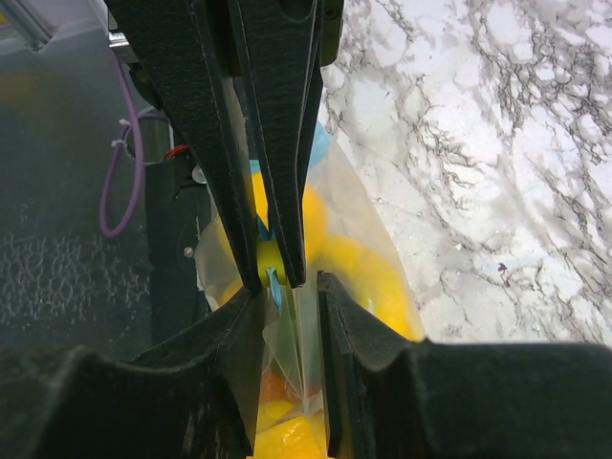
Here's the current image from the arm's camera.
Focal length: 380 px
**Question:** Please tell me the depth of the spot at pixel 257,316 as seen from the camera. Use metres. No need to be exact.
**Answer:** roughly 0.12 metres

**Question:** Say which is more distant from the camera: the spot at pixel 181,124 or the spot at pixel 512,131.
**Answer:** the spot at pixel 512,131

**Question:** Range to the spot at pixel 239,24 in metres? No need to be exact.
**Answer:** roughly 0.08 metres

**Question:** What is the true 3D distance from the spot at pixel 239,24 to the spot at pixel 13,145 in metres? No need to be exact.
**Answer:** roughly 0.61 metres

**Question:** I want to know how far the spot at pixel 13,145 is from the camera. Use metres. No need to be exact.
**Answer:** roughly 0.53 metres

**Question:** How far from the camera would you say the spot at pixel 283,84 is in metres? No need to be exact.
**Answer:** roughly 0.09 metres

